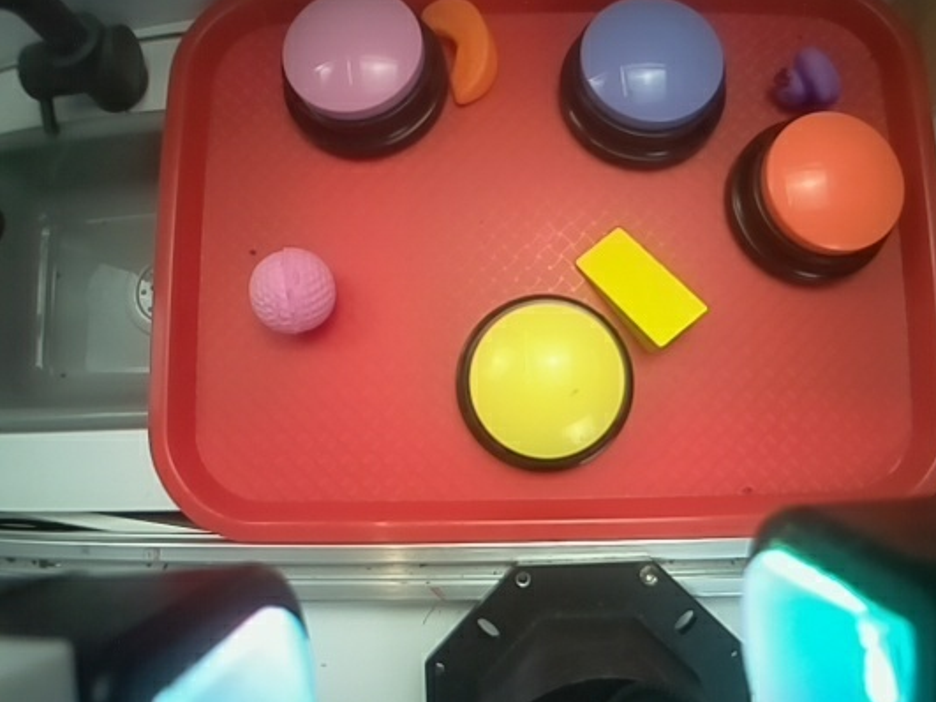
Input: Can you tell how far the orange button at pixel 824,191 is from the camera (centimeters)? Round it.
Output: 29 cm
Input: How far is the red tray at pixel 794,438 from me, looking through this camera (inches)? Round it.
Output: 12 in
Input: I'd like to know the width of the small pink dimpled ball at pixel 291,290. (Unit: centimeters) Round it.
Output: 4 cm
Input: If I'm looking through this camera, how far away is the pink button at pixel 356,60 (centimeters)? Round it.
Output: 29 cm
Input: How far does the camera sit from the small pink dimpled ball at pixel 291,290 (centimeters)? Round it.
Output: 29 cm
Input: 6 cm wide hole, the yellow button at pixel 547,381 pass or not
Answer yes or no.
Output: no
